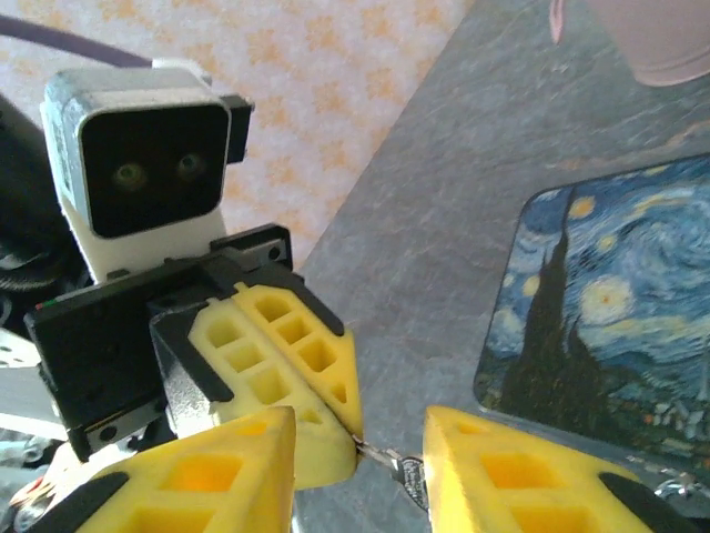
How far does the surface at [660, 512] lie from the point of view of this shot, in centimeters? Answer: 6 cm
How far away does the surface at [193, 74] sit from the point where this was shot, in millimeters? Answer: 132 mm
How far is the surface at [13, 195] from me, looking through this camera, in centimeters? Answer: 17 cm
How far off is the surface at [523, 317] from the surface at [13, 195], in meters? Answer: 0.23 m
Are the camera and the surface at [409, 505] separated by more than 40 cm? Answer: No
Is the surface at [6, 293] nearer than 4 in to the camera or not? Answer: No
